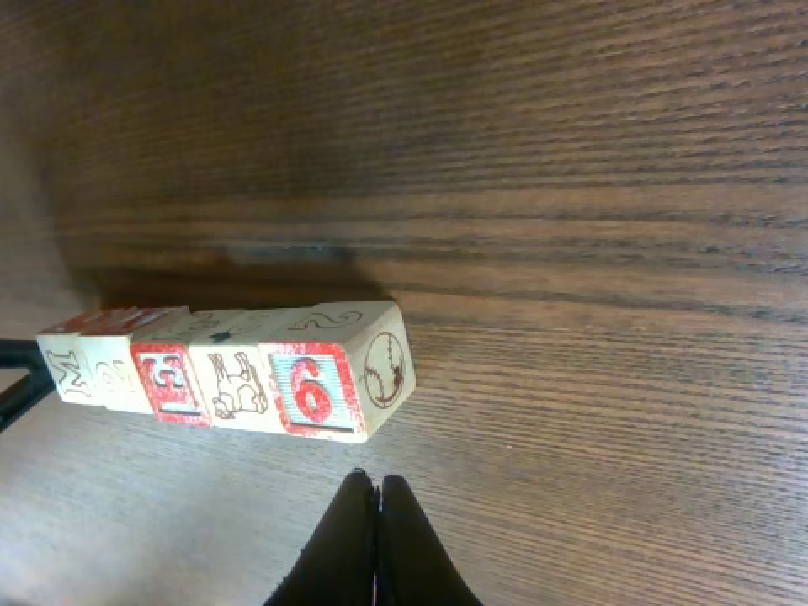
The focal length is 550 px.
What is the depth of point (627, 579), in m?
0.15
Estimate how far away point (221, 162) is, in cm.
17.4
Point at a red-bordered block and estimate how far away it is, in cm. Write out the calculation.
Position in the image: (162, 361)
Opposite edges: (156, 343), (184, 424)
Size in the image = √((184 − 156)² + (424 − 343)²) = 86 px
Physical size ≈ 2.9 cm
Distance = focal length × physical size / size in the image = 550 × 2.9 / 86 = 18.5 cm
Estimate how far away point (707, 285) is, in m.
0.12
